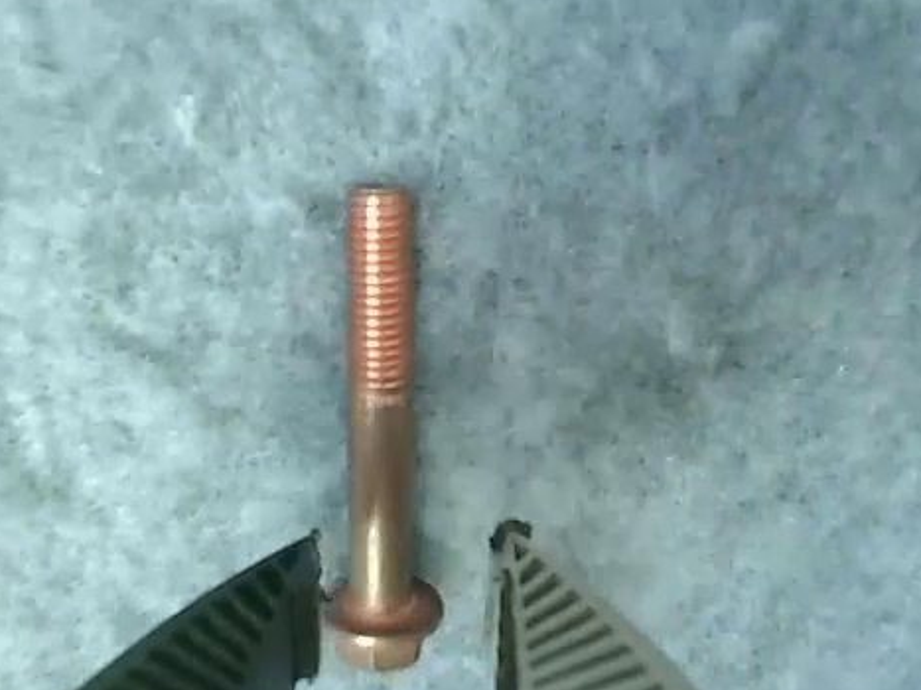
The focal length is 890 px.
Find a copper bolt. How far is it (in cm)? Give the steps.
Location: (383, 416)
Edges: (380, 669), (405, 189)
Span in pixels = √((405 − 380)² + (669 − 189)²) = 481 px
Real span ≈ 7.4 cm
Depth = focal length × real span / span in pixels = 890 × 7.4 / 481 = 13.7 cm
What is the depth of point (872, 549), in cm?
16.7
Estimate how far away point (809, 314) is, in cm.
14.1
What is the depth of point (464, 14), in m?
0.112
